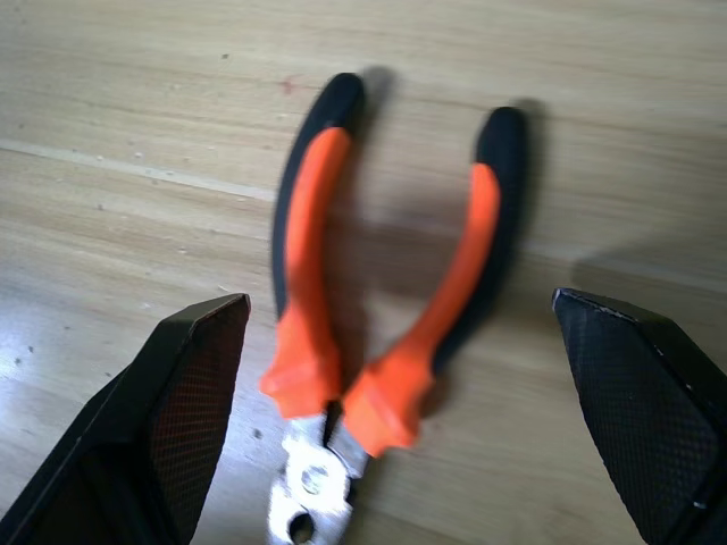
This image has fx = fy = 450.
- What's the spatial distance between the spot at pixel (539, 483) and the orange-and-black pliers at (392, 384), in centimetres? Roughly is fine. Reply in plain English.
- Straight-line distance, the spot at pixel (539, 483) to the orange-and-black pliers at (392, 384): 5 cm.
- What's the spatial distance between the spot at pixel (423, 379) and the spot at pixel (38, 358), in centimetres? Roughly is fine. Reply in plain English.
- Straight-line distance, the spot at pixel (423, 379) to the spot at pixel (38, 358): 13 cm.
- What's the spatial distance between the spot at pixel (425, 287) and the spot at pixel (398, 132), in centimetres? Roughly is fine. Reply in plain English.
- Straight-line distance, the spot at pixel (425, 287) to the spot at pixel (398, 132): 4 cm.
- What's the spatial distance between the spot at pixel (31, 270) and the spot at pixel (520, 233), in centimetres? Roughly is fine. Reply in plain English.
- Straight-line distance, the spot at pixel (31, 270) to the spot at pixel (520, 233): 16 cm.
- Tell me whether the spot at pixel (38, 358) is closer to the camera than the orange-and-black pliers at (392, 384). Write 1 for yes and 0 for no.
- 0
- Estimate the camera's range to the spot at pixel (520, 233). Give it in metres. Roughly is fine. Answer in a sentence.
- The distance from the camera to the spot at pixel (520, 233) is 0.12 m.
